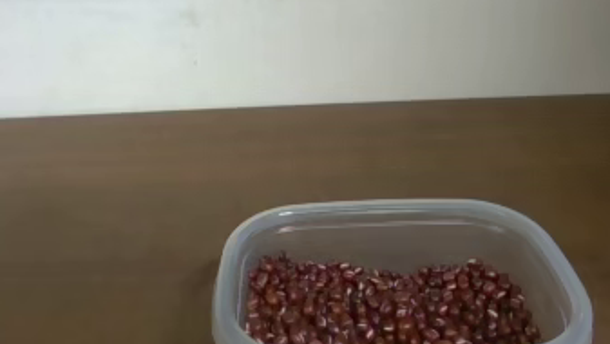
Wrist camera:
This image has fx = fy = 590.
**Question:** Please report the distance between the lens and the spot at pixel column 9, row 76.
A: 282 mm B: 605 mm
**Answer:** B

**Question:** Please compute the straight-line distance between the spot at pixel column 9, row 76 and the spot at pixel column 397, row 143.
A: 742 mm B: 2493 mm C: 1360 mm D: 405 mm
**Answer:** D

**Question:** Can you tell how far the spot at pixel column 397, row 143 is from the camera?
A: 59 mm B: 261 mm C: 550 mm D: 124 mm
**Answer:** C

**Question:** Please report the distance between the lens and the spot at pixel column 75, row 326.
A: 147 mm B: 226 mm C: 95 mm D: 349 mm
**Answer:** D

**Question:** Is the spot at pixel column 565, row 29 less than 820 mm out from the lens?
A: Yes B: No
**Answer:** A

